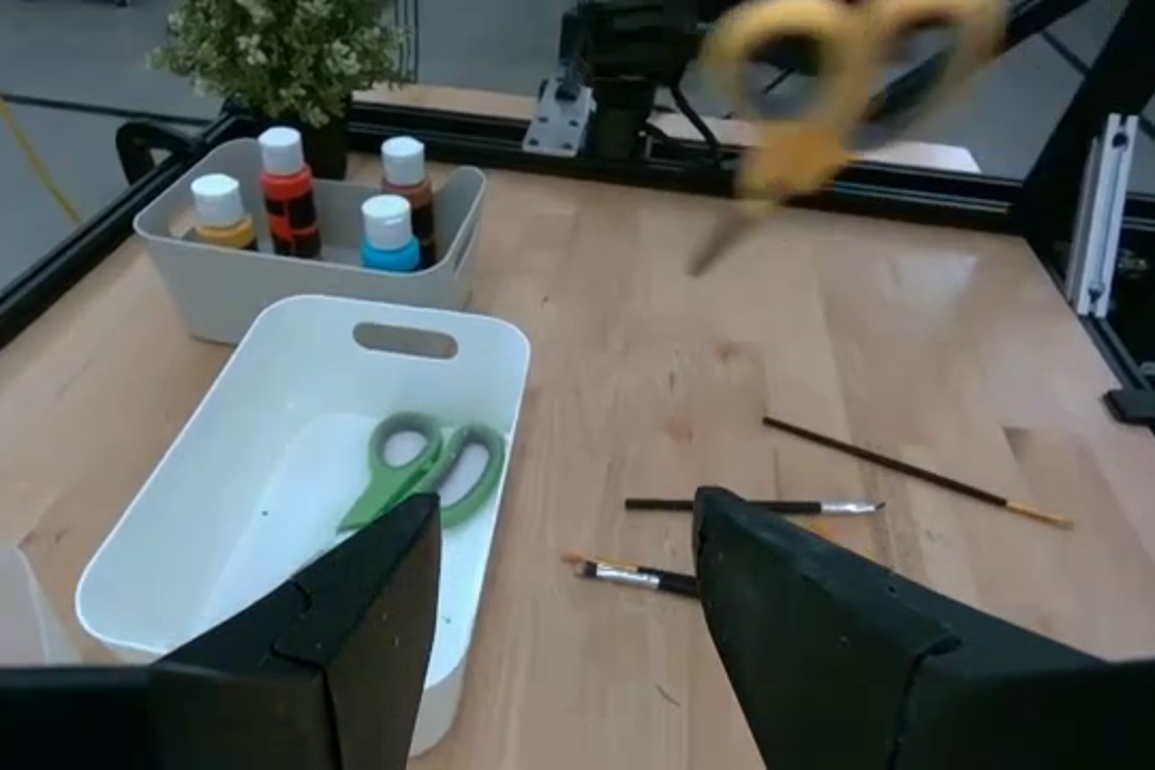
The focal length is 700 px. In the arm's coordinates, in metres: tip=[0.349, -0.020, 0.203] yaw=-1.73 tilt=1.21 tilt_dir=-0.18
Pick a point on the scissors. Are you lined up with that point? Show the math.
Scissors: at (856, 35)
Going straight down, the gripper lands: below the image
Gap right in the image ≈ 0.087 m
Gap up in the image ≈ 0.140 m
Image right, in the arm's axes = (cos(yaw), sin(yaw)) = (cos(-1.73), sin(-1.73)) = (-0.159, -0.987)
Image up, in the arm's axes = (-sin(yaw), cos(yaw)) = (0.987, -0.159)
Move = gap right × image right + gap up × image up = 0.087 × (-0.159, -0.987) + 0.140 × (0.987, -0.159) = (0.124, -0.108) m
Goal = tip + move = (0.349, -0.020) + (0.124, -0.108) = (0.473, -0.128) m
Length of the move = √(0.124² + (-0.108)²) = 0.164 m
Lined up (within 0.02 m)? 0.164 ≥ 0.02, so no
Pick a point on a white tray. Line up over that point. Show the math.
White tray: at (343, 362)
Going straight down, the gripper lands: below the image
Gap right in the image ≈ -0.086 m
Gap up in the image ≈ 0.228 m
Image right, in the arm's axes = (cos(yaw), sin(yaw)) = (cos(-1.73), sin(-1.73)) = (-0.159, -0.987)
Image up, in the arm's axes = (-sin(yaw), cos(yaw)) = (0.987, -0.159)
Move = gap right × image right + gap up × image up = -0.086 × (-0.159, -0.987) + 0.228 × (0.987, -0.159) = (0.239, 0.049) m
Goal = tip + move = (0.349, -0.020) + (0.239, 0.049) = (0.588, 0.029) m
Length of the move = √(0.239² + 0.049²) = 0.244 m
Lined up to begin with (within 0.02 m)? 0.244 ≥ 0.02, so no
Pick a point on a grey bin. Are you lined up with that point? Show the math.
Grey bin: at (227, 281)
Going straight down, the gripper lands: below the image
Gap right in the image ≈ -0.163 m
Gap up in the image ≈ 0.281 m
Image right, in the arm's axes = (cos(yaw), sin(yaw)) = (cos(-1.73), sin(-1.73)) = (-0.159, -0.987)
Image up, in the arm's axes = (-sin(yaw), cos(yaw)) = (0.987, -0.159)
Move = gap right × image right + gap up × image up = -0.163 × (-0.159, -0.987) + 0.281 × (0.987, -0.159) = (0.303, 0.116) m
Goal = tip + move = (0.349, -0.020) + (0.303, 0.116) = (0.652, 0.096) m
Length of the move = √(0.303² + 0.116²) = 0.324 m
Lined up (within 0.02 m)? 0.324 ≥ 0.02, so no
